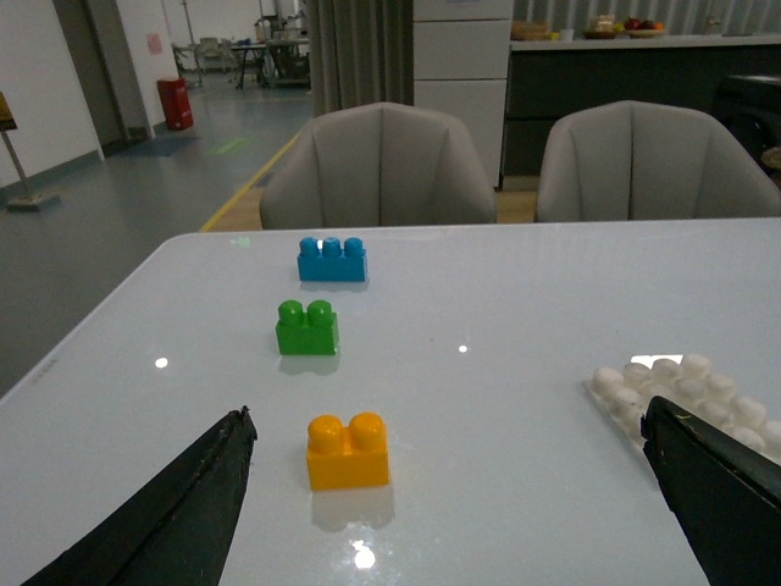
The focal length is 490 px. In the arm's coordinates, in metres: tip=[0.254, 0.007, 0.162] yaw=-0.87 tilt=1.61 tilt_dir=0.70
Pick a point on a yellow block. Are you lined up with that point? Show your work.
Yellow block: pixel (348, 451)
Spot straight below the gripper: below the image
Gap right in the image: about -0.036 m
Gap up in the image: about 0.198 m
Image right, in the arm's axes = (cos(yaw), sin(yaw)) = (cos(-0.87), sin(-0.87)) = (0.645, -0.764)
Image up, in the arm's axes = (-sin(yaw), cos(yaw)) = (0.764, 0.645)
Move = gap right * image right + gap up * image up = -0.036 * (0.645, -0.764) + 0.198 * (0.764, 0.645) = (0.128, 0.155) m
Target = tip + move = (0.254, 0.007) + (0.128, 0.155) = (0.382, 0.162) m
Length of the move = sqrt(0.128^2 + 0.155^2) = 0.201 m
Lined up (within 0.02 m)? 0.201 >= 0.02, so no
